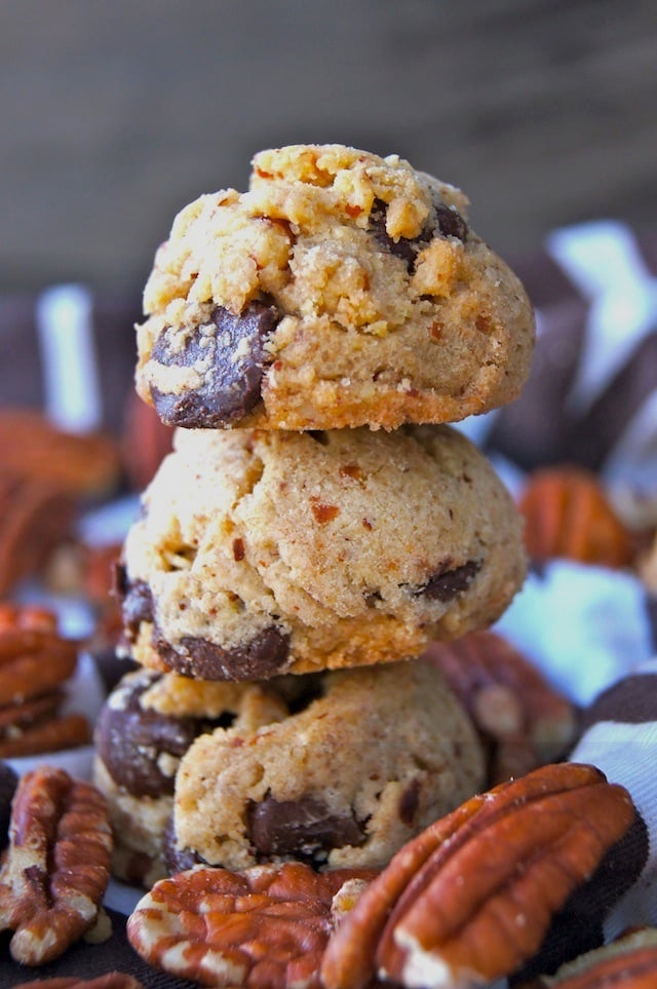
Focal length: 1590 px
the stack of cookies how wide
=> 4.4 centimeters
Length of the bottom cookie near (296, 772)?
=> 4.5 centimeters
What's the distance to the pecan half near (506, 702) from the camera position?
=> 22.9 centimeters
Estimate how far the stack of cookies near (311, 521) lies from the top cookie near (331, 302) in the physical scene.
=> 2.6 centimeters
